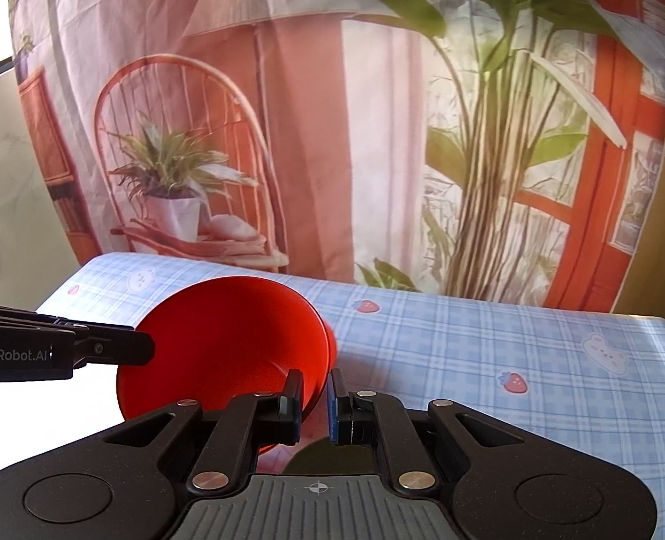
With the surface at <450, 20> set to zero depth, the surface at <200, 10> sits at 7.2 centimeters.
From where the picture was taken, the red bowl at pixel <223, 344> is about 19.3 centimeters away.
The distance separating the red bowl at pixel <223, 344> and the surface at <342, 434> is roughly 12.0 centimeters.
Measured from the camera, the surface at <542, 328> is 36.8 centimeters away.
Seen from the camera, the surface at <446, 159> lies at a depth of 40.7 centimeters.
